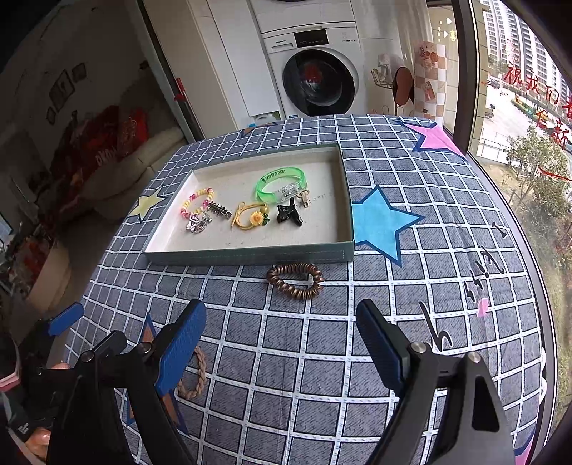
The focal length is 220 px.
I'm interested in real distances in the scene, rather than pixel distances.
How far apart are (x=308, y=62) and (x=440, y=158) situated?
1150 mm

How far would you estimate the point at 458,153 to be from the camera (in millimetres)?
307

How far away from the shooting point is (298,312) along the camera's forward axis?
21.2cm

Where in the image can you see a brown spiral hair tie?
[296,281]

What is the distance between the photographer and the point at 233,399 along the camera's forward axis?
0.560ft

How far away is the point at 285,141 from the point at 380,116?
25.8cm

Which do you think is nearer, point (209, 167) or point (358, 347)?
point (358, 347)

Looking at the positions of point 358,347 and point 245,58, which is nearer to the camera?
point 358,347

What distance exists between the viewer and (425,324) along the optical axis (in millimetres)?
169

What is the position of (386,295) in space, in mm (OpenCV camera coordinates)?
(107, 52, 198)

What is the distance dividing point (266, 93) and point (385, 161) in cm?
132.9

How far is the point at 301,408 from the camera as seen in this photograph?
0.15 m

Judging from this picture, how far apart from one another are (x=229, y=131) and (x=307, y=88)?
0.57 meters

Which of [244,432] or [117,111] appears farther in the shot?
[117,111]

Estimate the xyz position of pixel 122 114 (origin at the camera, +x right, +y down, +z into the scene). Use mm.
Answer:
(-1428, -1177, 1352)

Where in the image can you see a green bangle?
(282, 184)

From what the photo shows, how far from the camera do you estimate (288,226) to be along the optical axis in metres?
0.28

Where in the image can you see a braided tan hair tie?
(195, 376)

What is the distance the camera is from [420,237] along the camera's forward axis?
0.23m

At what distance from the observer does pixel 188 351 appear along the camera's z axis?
0.281 feet

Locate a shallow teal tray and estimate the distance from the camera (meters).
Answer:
(250, 255), 0.243 meters
